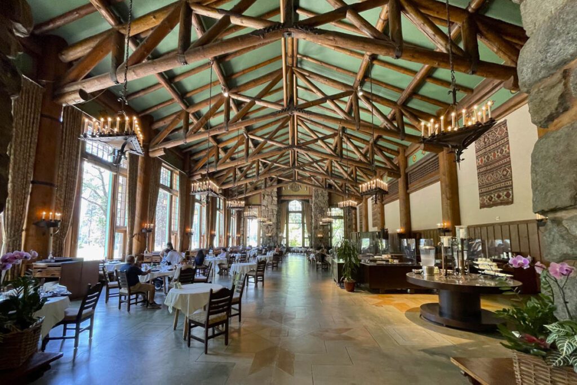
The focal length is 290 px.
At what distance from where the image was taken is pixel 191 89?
336 inches

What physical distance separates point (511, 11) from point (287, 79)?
5.56m

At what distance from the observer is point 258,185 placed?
2195 cm

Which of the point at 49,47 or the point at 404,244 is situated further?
the point at 404,244

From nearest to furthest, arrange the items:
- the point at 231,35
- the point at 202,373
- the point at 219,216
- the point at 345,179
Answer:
1. the point at 202,373
2. the point at 231,35
3. the point at 345,179
4. the point at 219,216

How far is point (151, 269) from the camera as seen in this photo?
6.42 metres

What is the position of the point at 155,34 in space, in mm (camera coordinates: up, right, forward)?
(2779, -2348, 5043)

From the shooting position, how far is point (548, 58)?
3.70ft

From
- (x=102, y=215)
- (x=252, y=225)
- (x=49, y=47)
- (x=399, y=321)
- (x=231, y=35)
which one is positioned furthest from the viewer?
(x=252, y=225)

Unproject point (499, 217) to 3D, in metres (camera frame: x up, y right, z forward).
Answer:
(-0.58, 4.96, 6.73)

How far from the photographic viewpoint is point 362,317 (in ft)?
15.6

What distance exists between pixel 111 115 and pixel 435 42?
8.05m

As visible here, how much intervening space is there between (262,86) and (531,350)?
10.0m

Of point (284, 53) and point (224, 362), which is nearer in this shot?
point (224, 362)

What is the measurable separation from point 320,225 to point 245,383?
1873 centimetres

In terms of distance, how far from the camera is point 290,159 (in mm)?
18328

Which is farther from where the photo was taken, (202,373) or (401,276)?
(401,276)

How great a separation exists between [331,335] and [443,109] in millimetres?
7144

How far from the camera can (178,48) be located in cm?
495

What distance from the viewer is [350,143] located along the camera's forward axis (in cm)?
1220

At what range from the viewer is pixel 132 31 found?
5441 millimetres

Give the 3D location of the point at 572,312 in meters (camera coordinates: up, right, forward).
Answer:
(-0.45, 1.06, 1.07)

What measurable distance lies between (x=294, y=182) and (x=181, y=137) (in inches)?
401
